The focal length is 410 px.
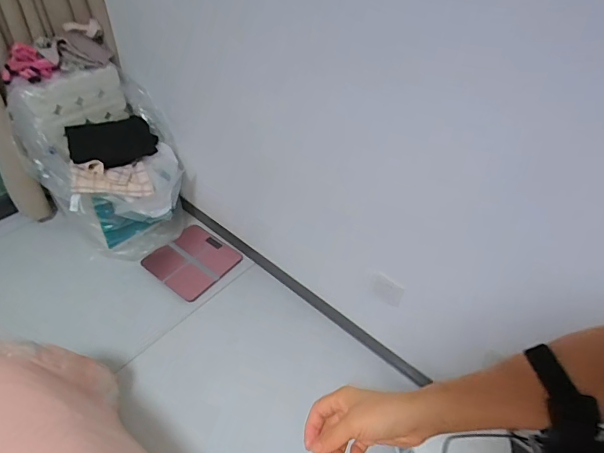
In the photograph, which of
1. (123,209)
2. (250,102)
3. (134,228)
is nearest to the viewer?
(250,102)

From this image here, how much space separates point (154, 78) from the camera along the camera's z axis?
1.374 m

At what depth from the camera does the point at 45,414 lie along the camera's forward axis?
27.50 inches

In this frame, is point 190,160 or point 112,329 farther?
point 190,160

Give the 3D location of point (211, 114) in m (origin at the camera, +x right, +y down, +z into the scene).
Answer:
(-0.287, -0.356, 1.302)

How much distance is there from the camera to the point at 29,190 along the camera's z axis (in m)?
1.500

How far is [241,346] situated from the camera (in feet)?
4.422

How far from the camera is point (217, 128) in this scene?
4.391 feet

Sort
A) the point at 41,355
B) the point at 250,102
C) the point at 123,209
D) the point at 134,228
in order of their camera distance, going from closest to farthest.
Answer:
1. the point at 41,355
2. the point at 250,102
3. the point at 123,209
4. the point at 134,228

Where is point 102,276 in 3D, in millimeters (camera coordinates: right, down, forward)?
(-749, 188, 1534)

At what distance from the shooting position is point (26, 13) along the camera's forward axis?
4.161ft

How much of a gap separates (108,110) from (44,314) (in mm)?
796

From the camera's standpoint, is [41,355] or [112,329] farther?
[112,329]

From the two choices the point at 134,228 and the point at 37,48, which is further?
the point at 134,228

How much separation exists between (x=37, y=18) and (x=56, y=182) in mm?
515

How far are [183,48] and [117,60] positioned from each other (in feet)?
1.439

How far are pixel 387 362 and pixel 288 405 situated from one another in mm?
343

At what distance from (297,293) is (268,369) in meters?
0.278

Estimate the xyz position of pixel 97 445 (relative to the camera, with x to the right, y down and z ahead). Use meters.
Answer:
(-0.363, 0.389, 0.726)

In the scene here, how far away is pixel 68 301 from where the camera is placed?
5.031ft

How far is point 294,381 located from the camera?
1316 millimetres

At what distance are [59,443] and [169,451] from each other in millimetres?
506

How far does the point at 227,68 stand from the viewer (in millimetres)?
1099
